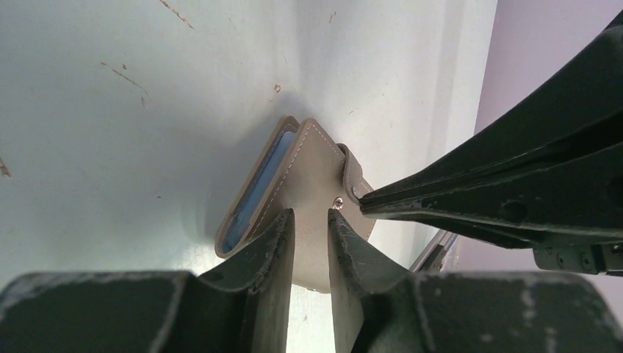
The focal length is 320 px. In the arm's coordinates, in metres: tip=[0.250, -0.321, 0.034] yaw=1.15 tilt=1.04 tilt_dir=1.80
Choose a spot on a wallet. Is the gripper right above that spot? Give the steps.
Wallet: at (305, 179)
Going straight down, the gripper lands at: (266, 201)
Error right in the picture ≈ 0.008 m
Error up in the picture ≈ 0.014 m
Picture right, in the arm's axes = (cos(yaw), sin(yaw)) = (cos(1.15), sin(1.15)) = (0.408, 0.913)
Picture up, in the arm's axes = (-sin(yaw), cos(yaw)) = (-0.913, 0.408)
Move = error right × picture right + error up × picture up = 0.008 × (0.408, 0.913) + 0.014 × (-0.913, 0.408) = (-0.010, 0.013) m
Goal = tip + move = (0.250, -0.321) + (-0.010, 0.013) = (0.240, -0.308) m
Distance to move = √((-0.010)² + 0.013²) = 0.016 m
Lined up (within 0.02 m)? 0.016 < 0.02, so yes
